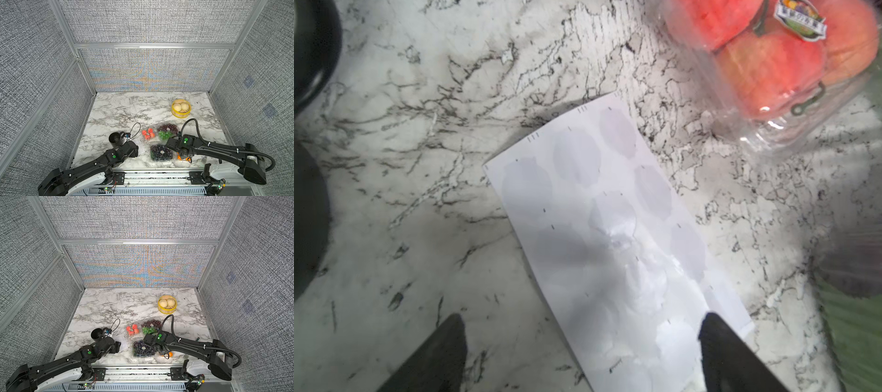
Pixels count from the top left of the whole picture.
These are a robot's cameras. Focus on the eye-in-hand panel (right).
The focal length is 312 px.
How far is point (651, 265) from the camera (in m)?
0.136
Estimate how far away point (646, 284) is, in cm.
13.4
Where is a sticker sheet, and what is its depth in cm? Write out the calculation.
Location: (602, 235)
Opposite edges: (541, 126), (689, 385)
Apparent size = √((689 − 541)² + (385 − 126)²) = 298 px
True size ≈ 11.8 cm
Depth = focal length × true size / apparent size = 312 × 11.8 / 298 = 12.4 cm
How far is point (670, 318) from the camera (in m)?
0.134
